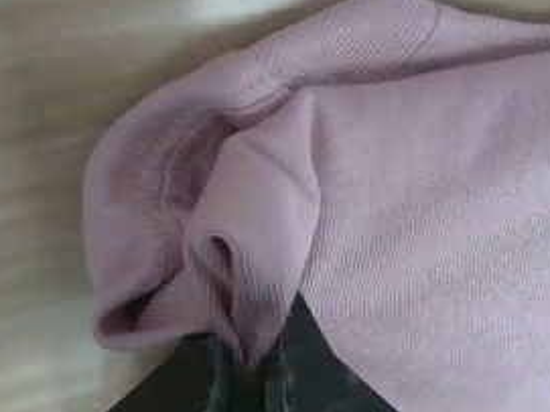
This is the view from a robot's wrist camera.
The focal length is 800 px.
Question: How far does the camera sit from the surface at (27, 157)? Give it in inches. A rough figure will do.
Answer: 5 in

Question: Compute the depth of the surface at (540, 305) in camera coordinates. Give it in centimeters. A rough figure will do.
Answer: 16 cm

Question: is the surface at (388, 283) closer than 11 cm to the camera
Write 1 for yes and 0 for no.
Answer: 0

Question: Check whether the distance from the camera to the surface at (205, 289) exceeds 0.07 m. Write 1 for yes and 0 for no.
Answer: 1

